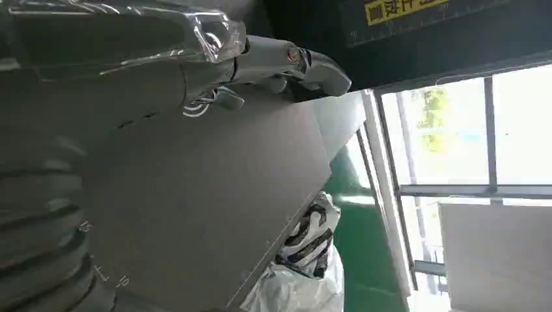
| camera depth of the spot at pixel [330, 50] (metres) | 0.30 |
